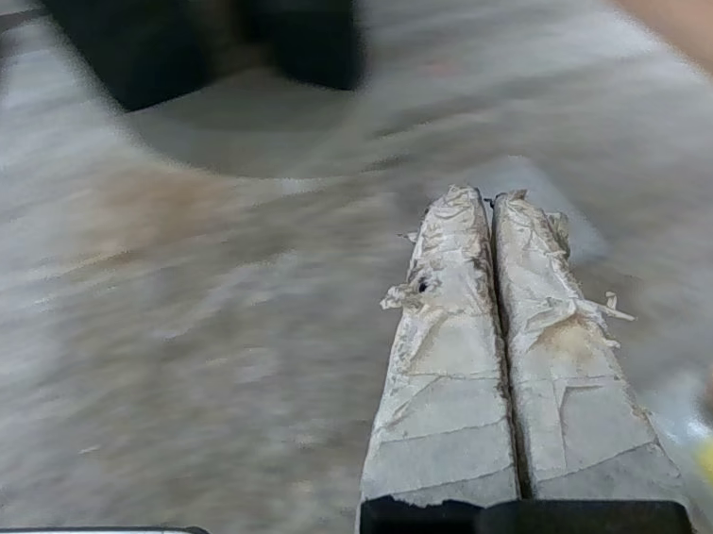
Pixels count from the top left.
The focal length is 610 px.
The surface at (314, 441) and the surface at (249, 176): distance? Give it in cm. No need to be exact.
Roughly 58 centimetres.

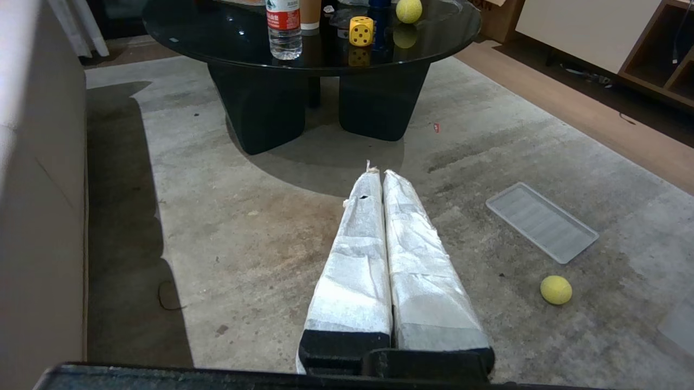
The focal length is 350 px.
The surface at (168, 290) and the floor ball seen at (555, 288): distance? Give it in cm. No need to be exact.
Roughly 90 centimetres.

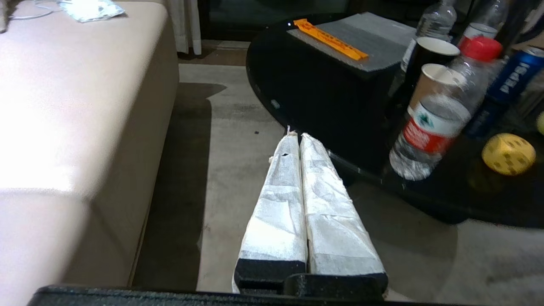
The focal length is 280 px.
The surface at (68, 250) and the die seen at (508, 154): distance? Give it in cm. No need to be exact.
Roughly 66 centimetres.

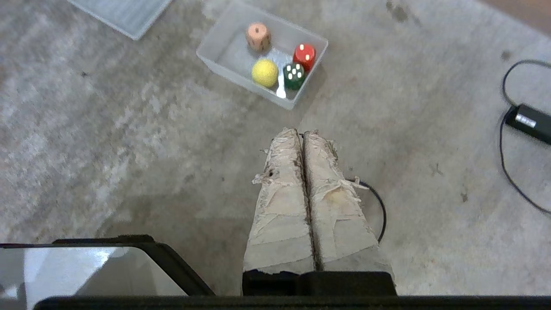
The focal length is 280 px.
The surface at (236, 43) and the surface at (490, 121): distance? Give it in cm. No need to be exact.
Roughly 66 centimetres.

